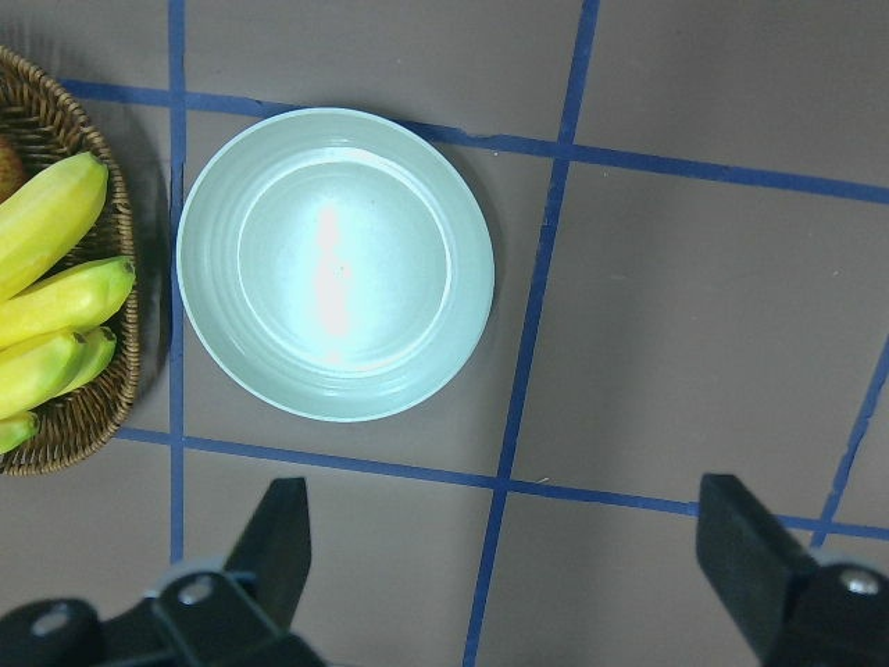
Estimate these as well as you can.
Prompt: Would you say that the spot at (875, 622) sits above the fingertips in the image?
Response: No.

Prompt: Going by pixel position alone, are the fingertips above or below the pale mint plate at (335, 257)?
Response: In the picture, the fingertips are below the pale mint plate at (335, 257).

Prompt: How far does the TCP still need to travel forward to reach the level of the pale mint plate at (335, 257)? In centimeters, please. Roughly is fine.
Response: Counting only the direction the gripper points, the pale mint plate at (335, 257) is ahead of the jaw tips by 27 cm.

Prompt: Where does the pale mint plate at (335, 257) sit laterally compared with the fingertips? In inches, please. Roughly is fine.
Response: The horizontal offset in the image from the tool tip to the pale mint plate at (335, 257) is 4 in left.

